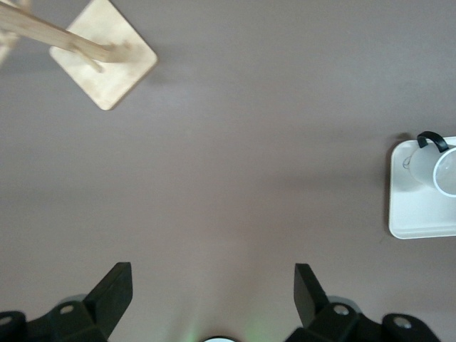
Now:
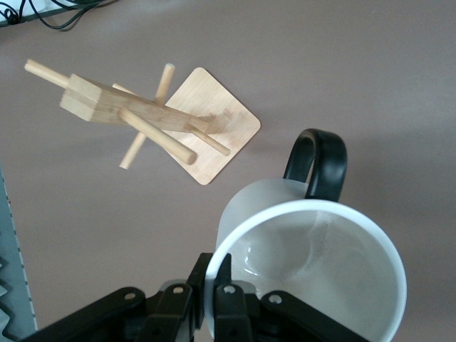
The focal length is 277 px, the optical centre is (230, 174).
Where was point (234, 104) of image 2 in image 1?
[133, 36]
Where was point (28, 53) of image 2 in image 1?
out of view
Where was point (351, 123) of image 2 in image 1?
[236, 65]
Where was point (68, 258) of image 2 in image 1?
out of view
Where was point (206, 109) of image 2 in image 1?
[106, 38]
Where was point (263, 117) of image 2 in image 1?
[161, 53]
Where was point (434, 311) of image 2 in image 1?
[290, 228]
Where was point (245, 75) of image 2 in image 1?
[145, 10]
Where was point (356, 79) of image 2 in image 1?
[243, 25]
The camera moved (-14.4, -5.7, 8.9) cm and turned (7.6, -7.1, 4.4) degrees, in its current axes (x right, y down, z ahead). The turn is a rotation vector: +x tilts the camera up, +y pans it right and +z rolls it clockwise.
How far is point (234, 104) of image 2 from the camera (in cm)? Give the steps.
Same point in image 1: (133, 36)
Lens distortion: small
Without the rotation = (133, 36) rotated by (-7.6, 7.1, -4.4) degrees = (166, 89)
Parallax in x = 166 - 234 = -68 px
Pixels from centre = 166 - 230 = -64 px
Depth = (focal length * move right - pixels from centre * move ahead) / parallax = (277 * (-14.4) - (-64) * 8.9) / (-68) = (-3988.8 - (-569.6)) / (-68) = -3419.2 / (-68) = 50.3 cm
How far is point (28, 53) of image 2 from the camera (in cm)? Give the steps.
Same point in image 1: out of view, so can't triangulate
Depth ≈ 55.9 cm
